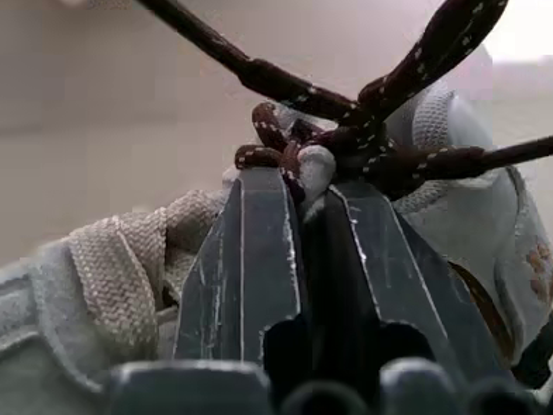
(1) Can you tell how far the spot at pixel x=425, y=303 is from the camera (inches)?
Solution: 2.6 inches
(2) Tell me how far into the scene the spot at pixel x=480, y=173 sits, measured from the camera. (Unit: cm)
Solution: 10.3 centimeters
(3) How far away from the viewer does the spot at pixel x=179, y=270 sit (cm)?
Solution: 11.0 centimeters
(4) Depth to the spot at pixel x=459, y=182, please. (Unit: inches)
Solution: 4.2 inches
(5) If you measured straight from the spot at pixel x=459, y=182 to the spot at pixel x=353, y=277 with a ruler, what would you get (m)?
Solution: 0.046 meters
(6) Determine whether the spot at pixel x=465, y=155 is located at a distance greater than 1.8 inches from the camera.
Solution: yep
